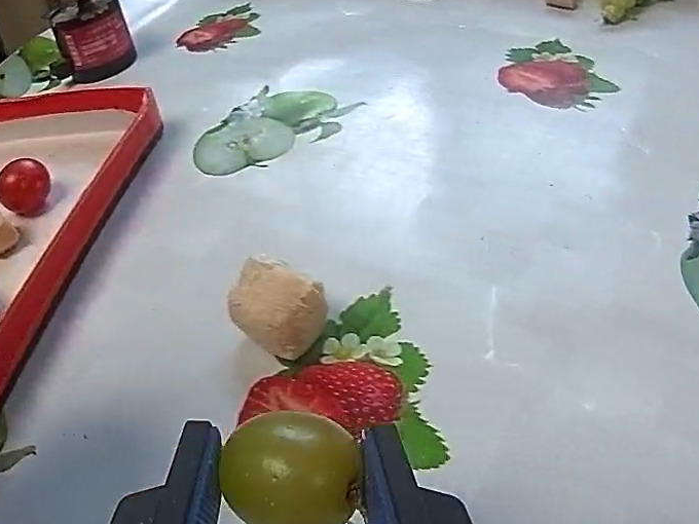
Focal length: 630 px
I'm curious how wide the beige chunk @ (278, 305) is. My estimate is 0.036 m.
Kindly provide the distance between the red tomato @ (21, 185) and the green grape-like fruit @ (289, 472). About 0.273 m apart.
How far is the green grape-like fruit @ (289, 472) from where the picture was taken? It's roughly 0.114 m from the lens.
